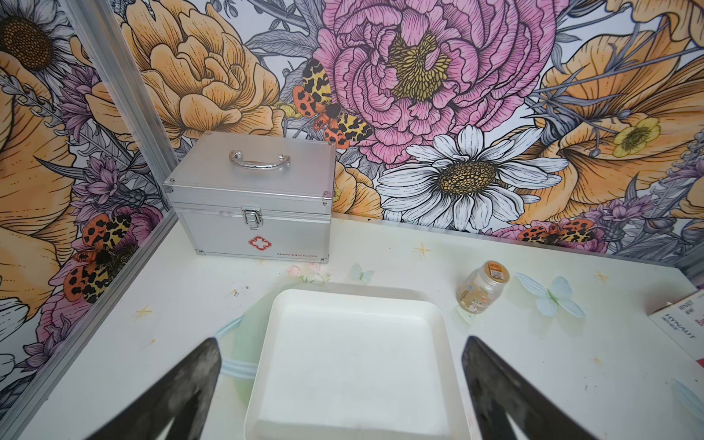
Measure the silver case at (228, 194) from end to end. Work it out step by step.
Physical span ≈ 24.8 cm
Endpoints: (165, 190), (332, 201)
Span in pixels = √((332 - 165)² + (201 - 190)²) = 167 px
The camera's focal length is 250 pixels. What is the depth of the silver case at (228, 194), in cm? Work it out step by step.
Distance from the camera = focal length × physical span / span in pixels = 250 × 24.8 / 167 = 37.1 cm
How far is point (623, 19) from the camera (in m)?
0.315
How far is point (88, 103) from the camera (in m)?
0.391
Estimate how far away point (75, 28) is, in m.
0.359
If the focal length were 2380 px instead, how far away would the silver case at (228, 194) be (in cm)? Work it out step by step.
Distance from the camera = focal length × physical span / span in pixels = 2380 × 24.8 / 167 = 353.4 cm
